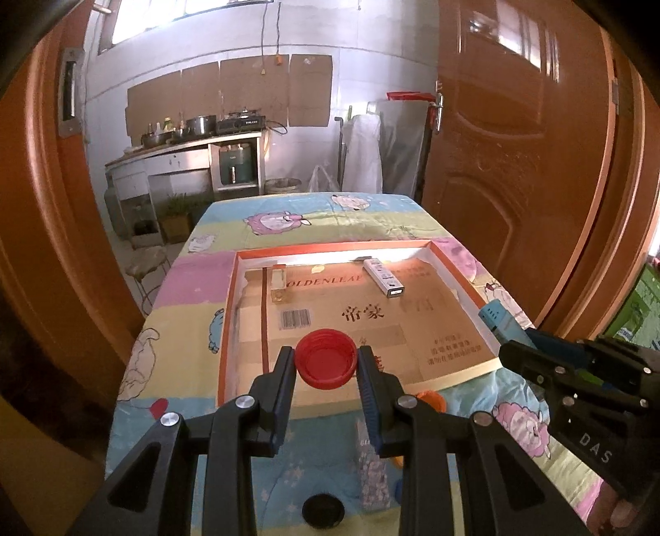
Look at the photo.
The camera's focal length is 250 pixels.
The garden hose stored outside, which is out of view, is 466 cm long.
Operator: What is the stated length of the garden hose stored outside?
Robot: The garden hose is stated to be 466 cm long.
Operator: Work out how far the surface at <515, 198> is from the camera's viewpoint.
Robot: 0.53m
Operator: Which is nearer to the camera, would you say: the point at <383, 278> or the red bottle cap at <326, 358>?
Robot: the red bottle cap
Operator: From this vantage point, how far off is the surface at <220, 265>?
Robot: 0.36m
Operator: camera distance: the point at <373, 473> less than the surface at <329, 438>? (yes/no)
Robot: yes
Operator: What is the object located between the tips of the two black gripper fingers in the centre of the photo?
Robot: It is a round red cap.
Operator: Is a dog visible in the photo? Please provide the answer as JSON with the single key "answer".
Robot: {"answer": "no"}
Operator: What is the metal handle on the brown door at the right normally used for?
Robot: Opening and closing the door
